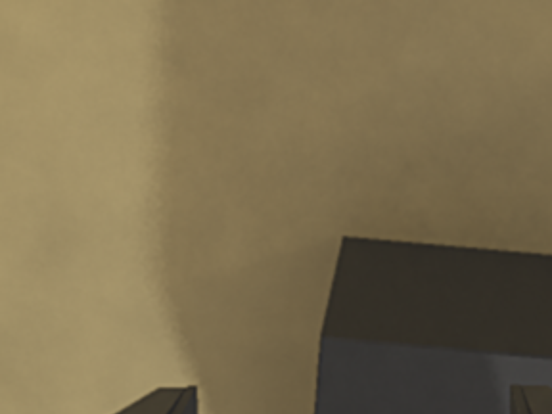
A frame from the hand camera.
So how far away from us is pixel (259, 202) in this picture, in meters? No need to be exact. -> 0.32 m
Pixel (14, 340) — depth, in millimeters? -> 349 mm
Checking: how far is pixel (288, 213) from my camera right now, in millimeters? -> 319 mm
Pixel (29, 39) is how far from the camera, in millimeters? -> 316 mm
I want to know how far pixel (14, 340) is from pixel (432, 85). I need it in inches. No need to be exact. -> 8 in
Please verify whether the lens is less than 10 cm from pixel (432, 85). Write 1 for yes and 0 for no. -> 0
